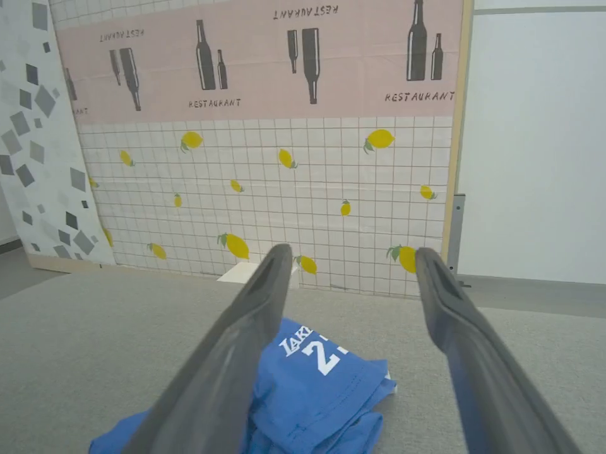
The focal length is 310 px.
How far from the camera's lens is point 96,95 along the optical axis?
110.6 cm

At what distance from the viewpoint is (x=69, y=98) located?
1152 millimetres

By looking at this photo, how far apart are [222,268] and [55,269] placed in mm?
899

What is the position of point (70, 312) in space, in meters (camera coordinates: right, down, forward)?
(-0.329, 0.122, 0.477)

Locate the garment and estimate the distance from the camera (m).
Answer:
(311, 385), 0.234 m

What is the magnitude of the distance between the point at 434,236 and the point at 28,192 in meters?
1.61

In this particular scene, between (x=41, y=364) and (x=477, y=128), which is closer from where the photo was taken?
(x=41, y=364)

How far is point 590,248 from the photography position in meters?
0.85

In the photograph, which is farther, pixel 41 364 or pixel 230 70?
pixel 230 70

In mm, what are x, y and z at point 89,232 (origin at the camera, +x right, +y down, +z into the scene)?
(-854, 21, 1353)

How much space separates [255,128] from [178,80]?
0.28 meters

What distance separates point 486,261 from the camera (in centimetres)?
97.8

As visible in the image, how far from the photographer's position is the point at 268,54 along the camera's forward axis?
863mm

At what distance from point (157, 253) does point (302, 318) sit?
3.327 ft

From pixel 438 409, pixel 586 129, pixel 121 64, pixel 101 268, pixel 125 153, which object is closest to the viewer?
pixel 438 409

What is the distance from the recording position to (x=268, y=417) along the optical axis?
0.21 meters

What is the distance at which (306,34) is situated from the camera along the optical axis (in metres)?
0.81

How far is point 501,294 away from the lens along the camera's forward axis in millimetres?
997
